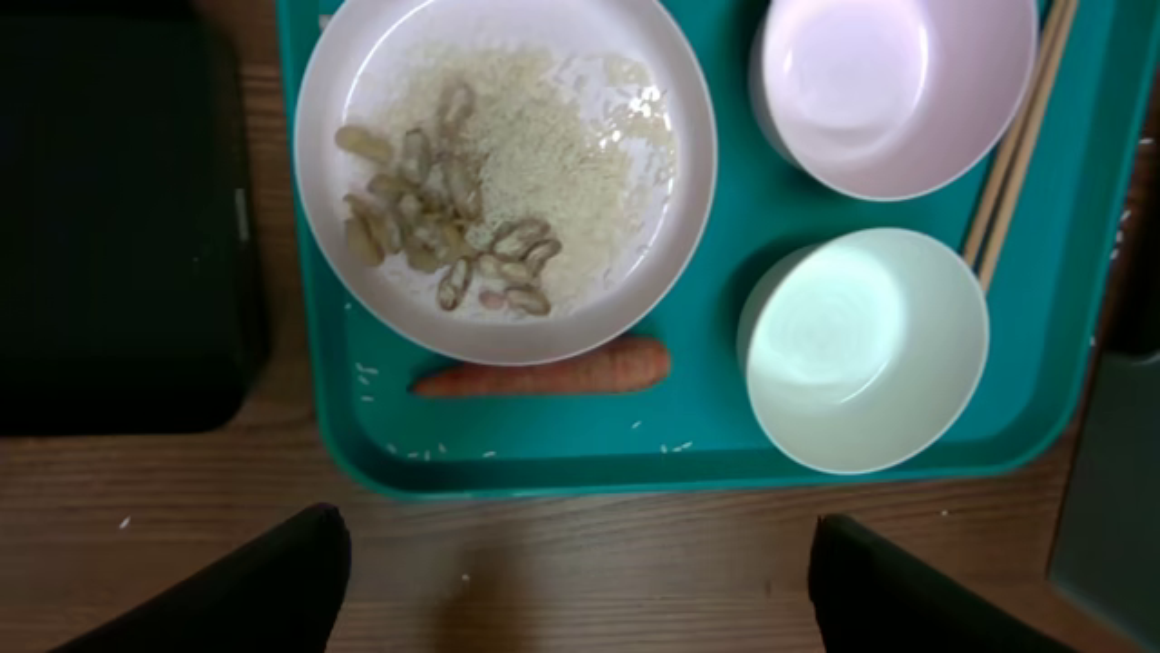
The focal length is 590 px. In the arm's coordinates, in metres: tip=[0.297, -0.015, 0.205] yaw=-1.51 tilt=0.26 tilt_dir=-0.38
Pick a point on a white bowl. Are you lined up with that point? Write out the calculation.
White bowl: pixel (863, 334)
Spot straight below the gripper: (534, 306)
Offset right in the image ≈ 0.178 m
Offset up in the image ≈ -0.018 m
Image right, in the arm's axes = (cos(yaw), sin(yaw)) = (cos(-1.51), sin(-1.51)) = (0.061, -0.998)
Image up, in the arm's axes = (-sin(yaw), cos(yaw)) = (0.998, 0.061)
Move = offset right · image right + offset up · image up = 0.178 · (0.061, -0.998) + (-0.018) · (0.998, 0.061) = (-0.007, -0.179) m
Target = tip + move = (0.297, -0.015) + (-0.007, -0.179) = (0.290, -0.194) m
Distance to move = √((-0.007)² + (-0.179)²) = 0.179 m
Lined up (within 0.02 m)? 0.179 ≥ 0.02, so no
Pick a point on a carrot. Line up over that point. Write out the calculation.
Carrot: pixel (626, 365)
Spot straight below the gripper: (534, 306)
Offset right in the image ≈ 0.043 m
Offset up in the image ≈ -0.027 m
Image right, in the arm's axes = (cos(yaw), sin(yaw)) = (cos(-1.51), sin(-1.51)) = (0.061, -0.998)
Image up, in the arm's axes = (-sin(yaw), cos(yaw)) = (0.998, 0.061)
Move = offset right · image right + offset up · image up = 0.043 · (0.061, -0.998) + (-0.027) · (0.998, 0.061) = (-0.024, -0.045) m
Target = tip + move = (0.297, -0.015) + (-0.024, -0.045) = (0.273, -0.060) m
Distance to move = √((-0.024)² + (-0.045)²) = 0.051 m
Lined up to begin with (within 0.02 m)? 0.051 ≥ 0.02, so no
